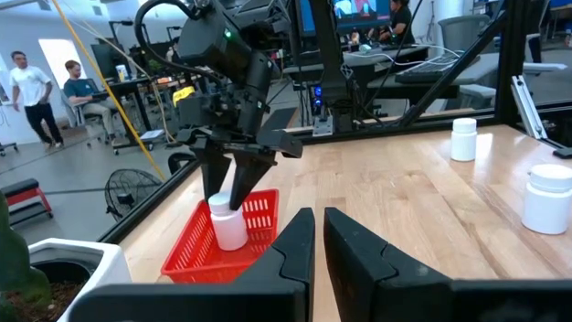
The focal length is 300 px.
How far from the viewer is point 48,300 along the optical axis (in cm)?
21.5

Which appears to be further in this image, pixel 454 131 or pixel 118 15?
pixel 118 15

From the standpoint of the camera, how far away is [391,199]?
1.449 ft

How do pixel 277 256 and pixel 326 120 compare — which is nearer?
pixel 277 256

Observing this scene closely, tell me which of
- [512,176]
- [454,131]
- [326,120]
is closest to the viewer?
[512,176]

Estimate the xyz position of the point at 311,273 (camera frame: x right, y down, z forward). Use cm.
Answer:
(0.6, 2.6, 6.9)

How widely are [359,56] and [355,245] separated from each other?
45.95 inches

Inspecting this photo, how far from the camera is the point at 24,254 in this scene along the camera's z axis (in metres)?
0.196

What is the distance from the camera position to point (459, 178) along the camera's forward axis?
1.533ft

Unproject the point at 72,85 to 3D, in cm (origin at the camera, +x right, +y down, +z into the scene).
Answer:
(-284.0, -100.2, 394.0)

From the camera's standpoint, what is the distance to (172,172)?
2.408 feet

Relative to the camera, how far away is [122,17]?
4297mm

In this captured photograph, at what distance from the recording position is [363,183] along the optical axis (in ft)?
1.664

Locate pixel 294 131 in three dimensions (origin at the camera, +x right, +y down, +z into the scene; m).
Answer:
(0.024, -0.082, 0.826)

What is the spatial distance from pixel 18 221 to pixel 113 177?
6.218ft

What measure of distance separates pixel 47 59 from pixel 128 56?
1.834m

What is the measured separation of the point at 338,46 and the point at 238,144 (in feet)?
1.324

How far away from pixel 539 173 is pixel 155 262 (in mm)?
471

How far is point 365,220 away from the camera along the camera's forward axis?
40.5cm

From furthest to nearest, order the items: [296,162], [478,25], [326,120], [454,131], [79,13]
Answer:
[79,13], [478,25], [326,120], [296,162], [454,131]

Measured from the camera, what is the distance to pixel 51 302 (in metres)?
0.217

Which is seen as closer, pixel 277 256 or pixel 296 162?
pixel 277 256

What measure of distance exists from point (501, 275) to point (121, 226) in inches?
20.25
